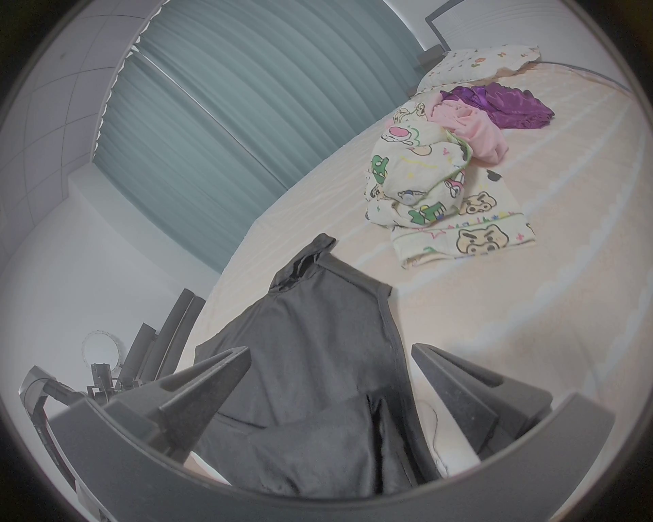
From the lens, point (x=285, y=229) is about 594mm away.
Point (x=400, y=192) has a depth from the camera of 183mm.
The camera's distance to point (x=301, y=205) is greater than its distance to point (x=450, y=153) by 510mm.
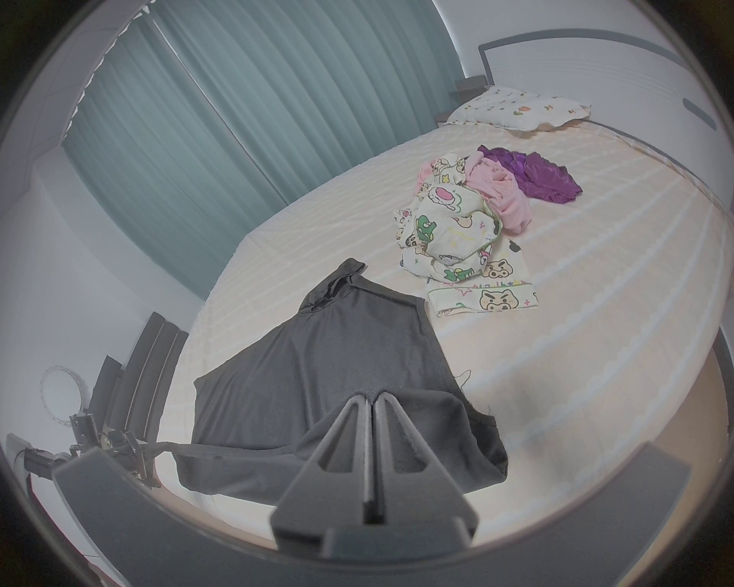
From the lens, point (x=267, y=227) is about 1064mm away.
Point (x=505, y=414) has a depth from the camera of 161mm.
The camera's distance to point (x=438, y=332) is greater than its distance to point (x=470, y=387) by 60mm.
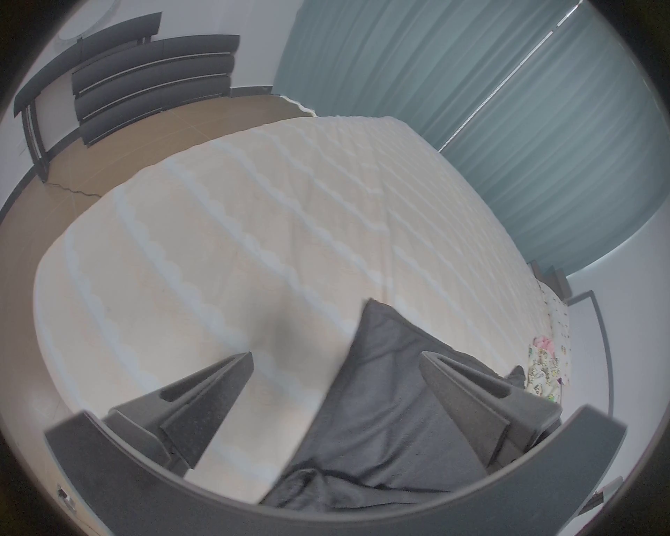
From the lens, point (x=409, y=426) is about 146mm away.
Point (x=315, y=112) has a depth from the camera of 1364mm.
